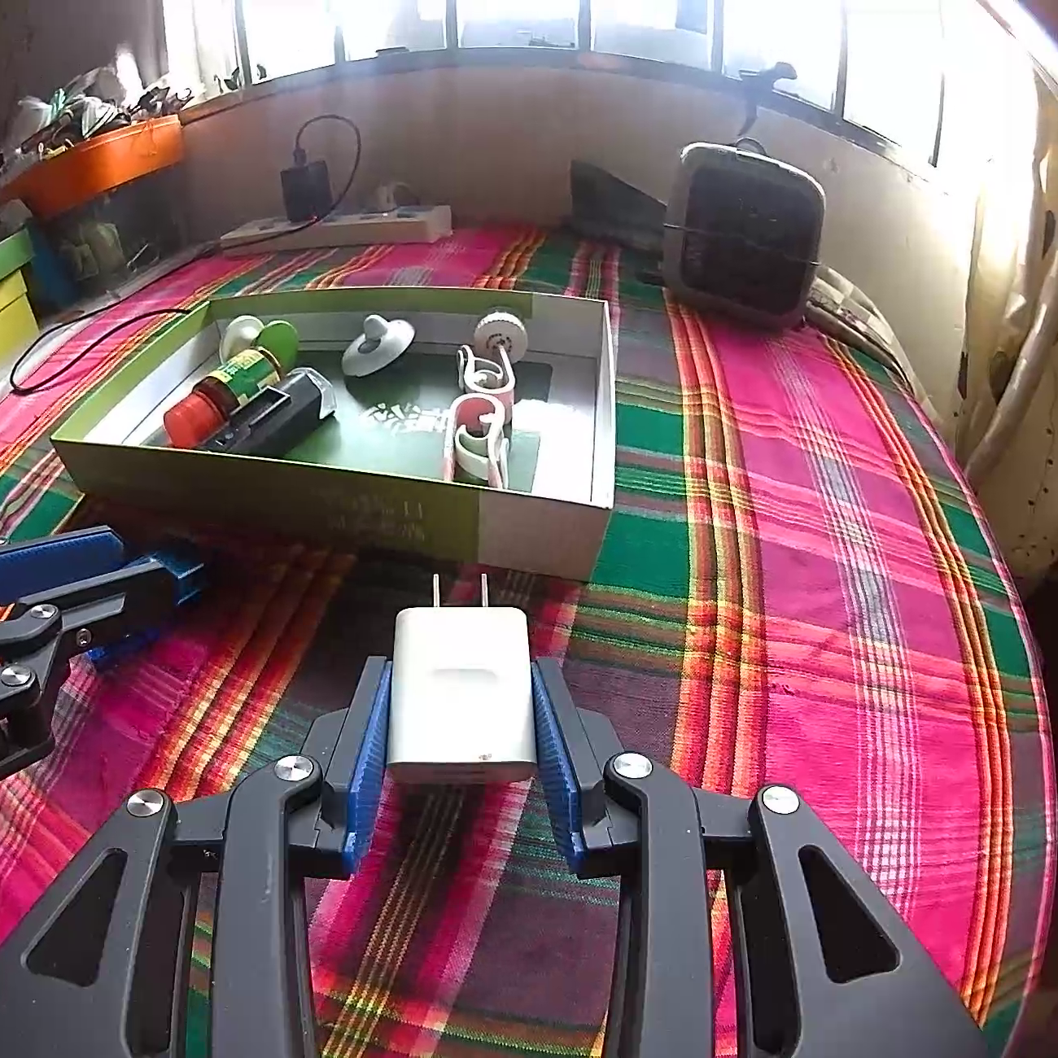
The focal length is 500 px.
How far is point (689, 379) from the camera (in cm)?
24.4
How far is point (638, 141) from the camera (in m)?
0.358
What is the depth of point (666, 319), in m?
0.298
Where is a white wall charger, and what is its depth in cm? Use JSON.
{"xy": [460, 701], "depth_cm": 10.5}
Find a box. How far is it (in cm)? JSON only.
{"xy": [378, 505], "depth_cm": 15.4}
